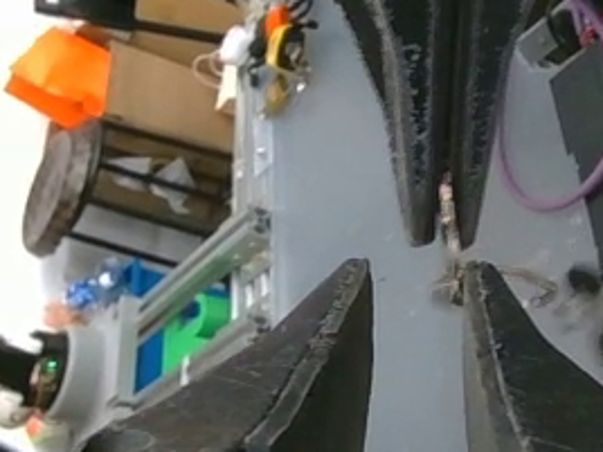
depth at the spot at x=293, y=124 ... 93.3 centimeters
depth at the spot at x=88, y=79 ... 241.9 centimeters
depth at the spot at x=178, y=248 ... 239.0 centimeters
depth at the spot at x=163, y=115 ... 239.0 centimeters
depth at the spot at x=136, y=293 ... 218.9 centimeters
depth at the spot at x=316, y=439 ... 10.7 centimeters
